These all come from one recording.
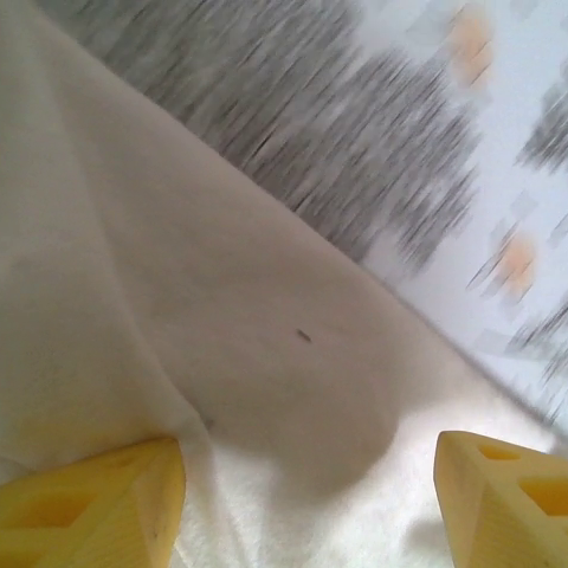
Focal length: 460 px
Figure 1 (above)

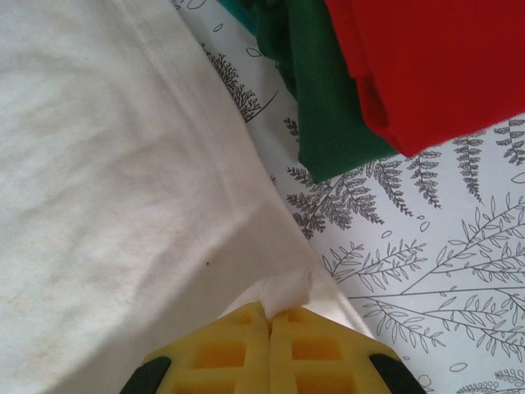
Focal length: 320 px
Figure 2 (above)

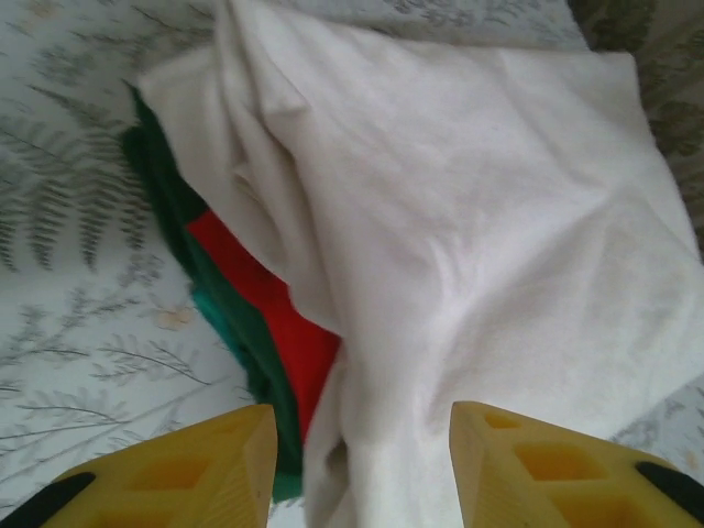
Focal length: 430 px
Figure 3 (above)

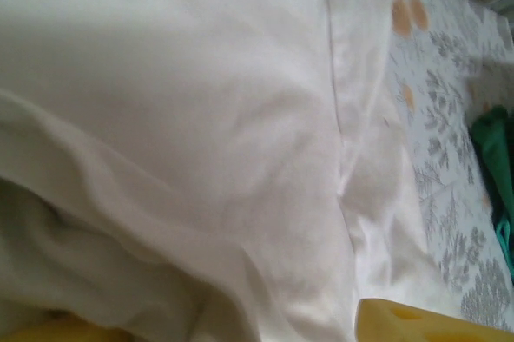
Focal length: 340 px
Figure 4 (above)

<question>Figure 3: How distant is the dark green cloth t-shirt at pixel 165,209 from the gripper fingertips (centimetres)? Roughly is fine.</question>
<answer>Approximately 17 cm.</answer>
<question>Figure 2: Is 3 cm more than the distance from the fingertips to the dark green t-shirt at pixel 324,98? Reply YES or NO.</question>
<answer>NO.</answer>
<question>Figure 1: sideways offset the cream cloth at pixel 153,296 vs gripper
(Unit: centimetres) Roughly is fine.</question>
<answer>Left 3 cm.</answer>
